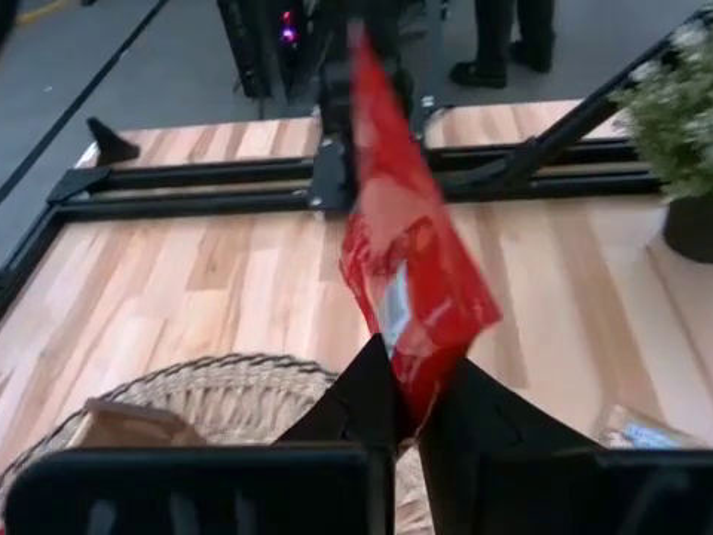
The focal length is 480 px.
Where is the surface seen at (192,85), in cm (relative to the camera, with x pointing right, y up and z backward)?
(-83.1, 92.2, -244.9)

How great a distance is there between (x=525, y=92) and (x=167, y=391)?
6.839 ft

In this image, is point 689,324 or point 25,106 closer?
point 689,324

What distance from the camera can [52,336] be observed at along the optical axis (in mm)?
449

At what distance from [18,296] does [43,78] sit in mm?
2849

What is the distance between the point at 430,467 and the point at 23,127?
2.89 meters

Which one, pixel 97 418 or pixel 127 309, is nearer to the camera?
pixel 97 418

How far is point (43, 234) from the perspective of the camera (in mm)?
534

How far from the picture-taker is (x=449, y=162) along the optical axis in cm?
52.3

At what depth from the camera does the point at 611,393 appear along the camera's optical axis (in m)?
0.35

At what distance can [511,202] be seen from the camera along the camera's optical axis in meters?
0.50

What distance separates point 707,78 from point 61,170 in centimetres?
232.4

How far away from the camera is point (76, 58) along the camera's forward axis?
2832 mm

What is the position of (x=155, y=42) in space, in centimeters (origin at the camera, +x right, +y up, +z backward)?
(-120.3, 134.7, -288.7)

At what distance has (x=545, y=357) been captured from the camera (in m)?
0.37

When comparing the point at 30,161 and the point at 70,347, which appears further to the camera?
the point at 30,161

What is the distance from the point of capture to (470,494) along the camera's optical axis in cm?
6.3

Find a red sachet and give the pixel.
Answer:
(406, 275)
